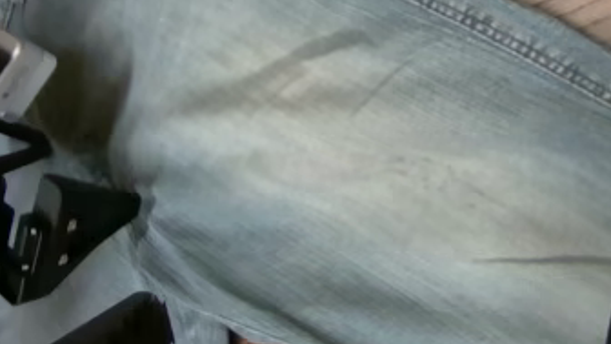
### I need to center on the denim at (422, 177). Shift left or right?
Right.

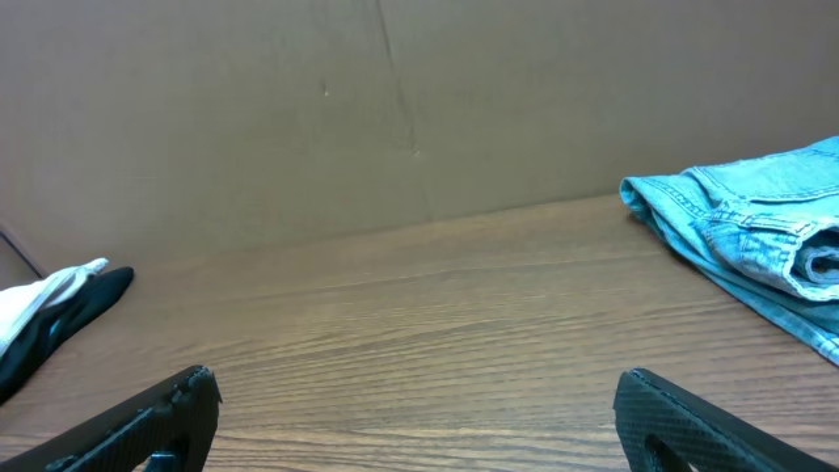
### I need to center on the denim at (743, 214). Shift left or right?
Right.

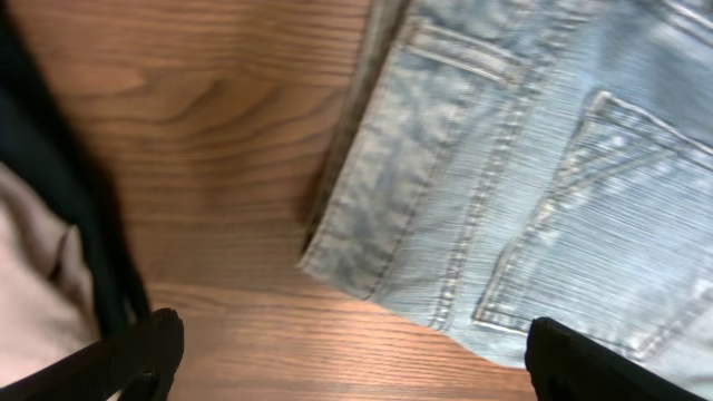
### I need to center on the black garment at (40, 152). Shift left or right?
Left.

